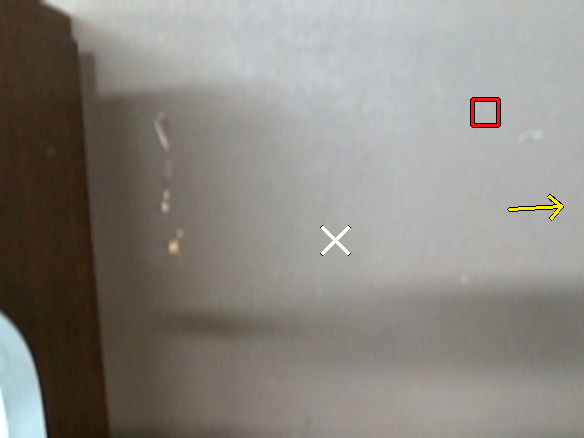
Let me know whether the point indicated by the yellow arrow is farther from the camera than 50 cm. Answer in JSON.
{"estimate": false}
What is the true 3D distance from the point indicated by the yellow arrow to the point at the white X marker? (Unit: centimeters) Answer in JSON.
{"estimate_cm": 8.1}
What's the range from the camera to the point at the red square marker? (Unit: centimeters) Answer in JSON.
{"estimate_cm": 23.6}
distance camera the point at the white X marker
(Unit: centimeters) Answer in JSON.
{"estimate_cm": 25.1}
